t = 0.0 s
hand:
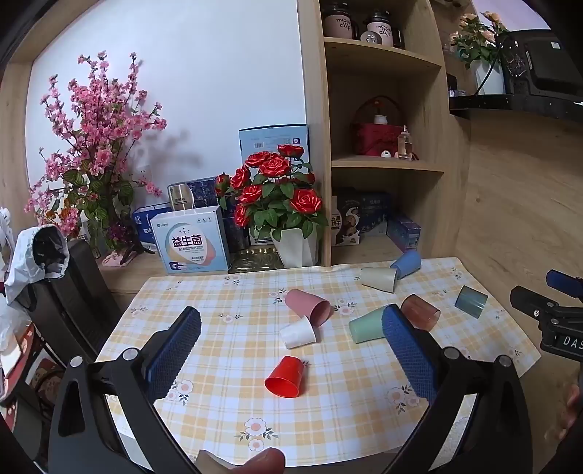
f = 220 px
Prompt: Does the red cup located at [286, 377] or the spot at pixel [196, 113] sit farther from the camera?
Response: the spot at pixel [196, 113]

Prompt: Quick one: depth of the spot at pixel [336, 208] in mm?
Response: roughly 869 millimetres

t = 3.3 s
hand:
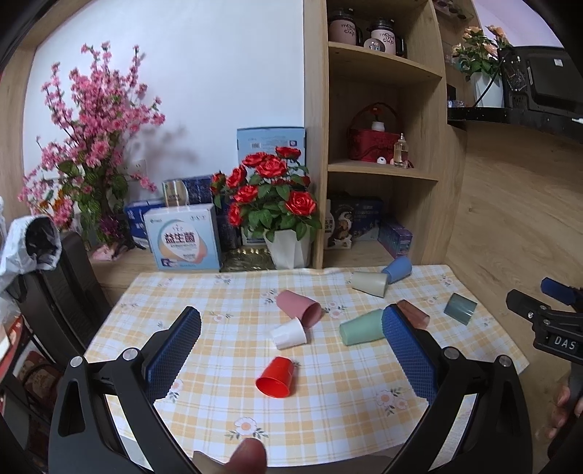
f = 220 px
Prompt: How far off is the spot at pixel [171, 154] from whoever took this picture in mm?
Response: roughly 883 millimetres

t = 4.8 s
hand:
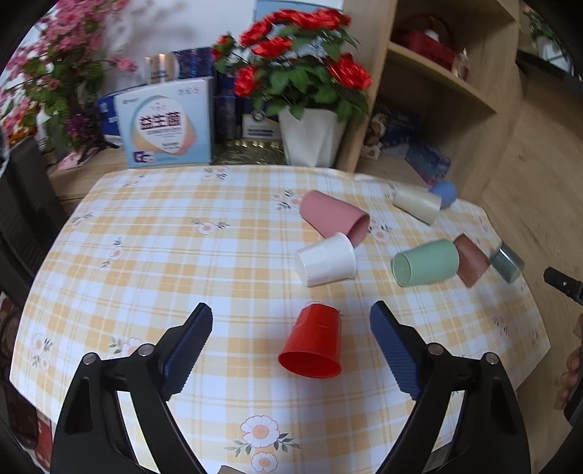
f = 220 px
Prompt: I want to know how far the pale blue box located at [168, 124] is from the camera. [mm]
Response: roughly 461 millimetres

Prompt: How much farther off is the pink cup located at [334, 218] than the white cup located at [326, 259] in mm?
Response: roughly 53 millimetres

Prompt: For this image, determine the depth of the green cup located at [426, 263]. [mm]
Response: roughly 291 millimetres

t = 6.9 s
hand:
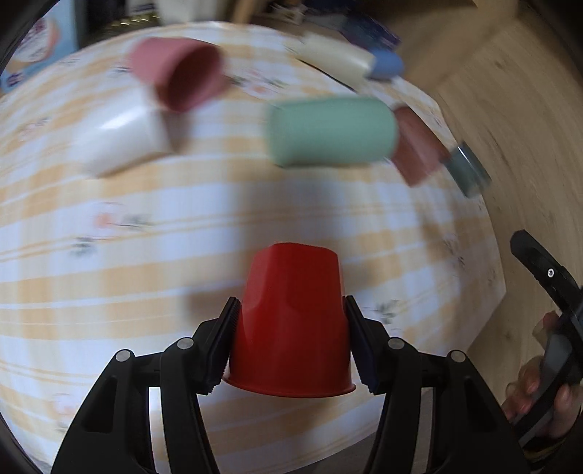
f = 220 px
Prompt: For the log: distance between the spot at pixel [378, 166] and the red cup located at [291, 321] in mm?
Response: roughly 224 millimetres

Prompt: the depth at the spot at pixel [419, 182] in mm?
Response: roughly 246 millimetres

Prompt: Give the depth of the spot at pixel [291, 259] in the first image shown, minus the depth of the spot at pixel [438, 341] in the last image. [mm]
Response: 540 millimetres

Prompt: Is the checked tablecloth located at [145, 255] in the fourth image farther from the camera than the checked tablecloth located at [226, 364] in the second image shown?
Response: no

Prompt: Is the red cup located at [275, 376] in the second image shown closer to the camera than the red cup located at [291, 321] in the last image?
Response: no

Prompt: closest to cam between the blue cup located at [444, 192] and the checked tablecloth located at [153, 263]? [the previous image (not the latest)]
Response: the checked tablecloth

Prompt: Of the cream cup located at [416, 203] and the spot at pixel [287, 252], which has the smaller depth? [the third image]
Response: the spot at pixel [287, 252]

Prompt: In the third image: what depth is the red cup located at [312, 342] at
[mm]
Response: roughly 191 millimetres

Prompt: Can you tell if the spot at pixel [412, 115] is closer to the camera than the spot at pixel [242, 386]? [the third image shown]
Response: no

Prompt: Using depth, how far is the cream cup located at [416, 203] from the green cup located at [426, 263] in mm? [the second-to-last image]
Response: roughly 198 millimetres

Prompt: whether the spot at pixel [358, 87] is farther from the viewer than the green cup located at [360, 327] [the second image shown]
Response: yes

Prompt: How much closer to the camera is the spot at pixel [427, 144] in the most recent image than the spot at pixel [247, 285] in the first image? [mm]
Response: 488 millimetres

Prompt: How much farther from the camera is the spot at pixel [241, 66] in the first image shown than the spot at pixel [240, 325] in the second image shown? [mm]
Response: 201 millimetres

